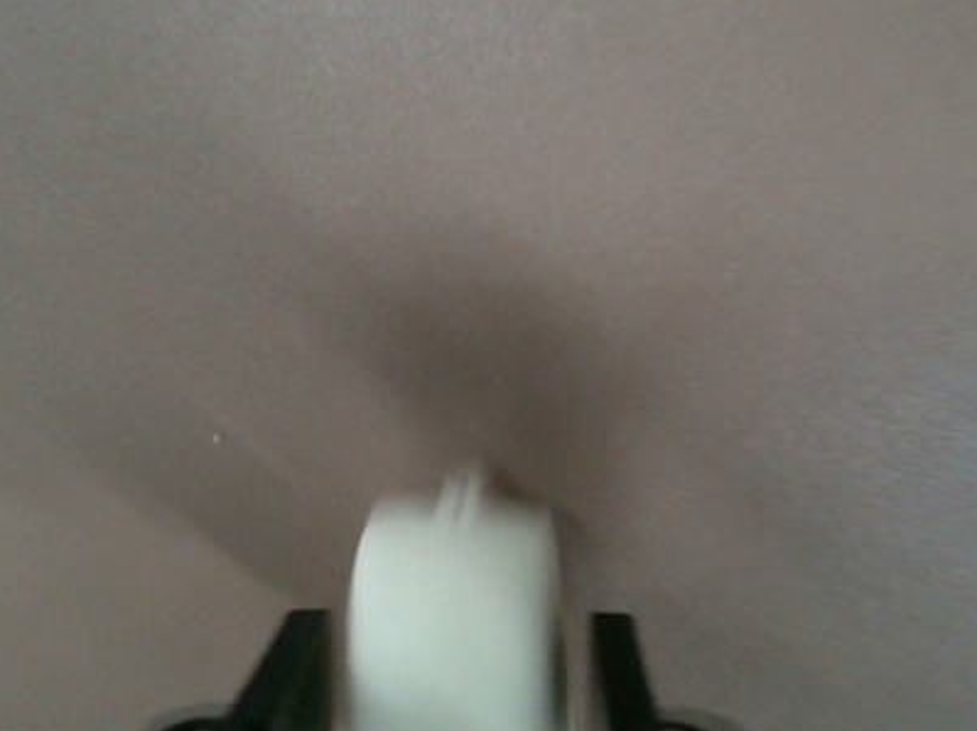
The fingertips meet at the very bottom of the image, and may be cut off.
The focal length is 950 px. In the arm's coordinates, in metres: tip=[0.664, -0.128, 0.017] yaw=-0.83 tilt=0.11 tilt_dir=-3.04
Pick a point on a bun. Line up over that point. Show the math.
Bun: at (452, 626)
Going straight down, the gripper lands at: (456, 701)
Error right in the image ≈ 0.002 m
Error up in the image ≈ 0.023 m
Image right, in the arm's axes = (cos(yaw), sin(yaw)) = (cos(-0.83), sin(-0.83)) = (0.675, -0.738)
Image up, in the arm's axes = (-sin(yaw), cos(yaw)) = (0.738, 0.675)
Move = error right × image right + error up × image up = 0.002 × (0.675, -0.738) + 0.023 × (0.738, 0.675) = (0.018, 0.014) m
Target = tip + move = (0.664, -0.128) + (0.018, 0.014) = (0.682, -0.114) m
Distance to move = √(0.018² + 0.014²) = 0.023 m
Lined up to begin with (within 0.02 m)? 0.023 ≥ 0.02, so no
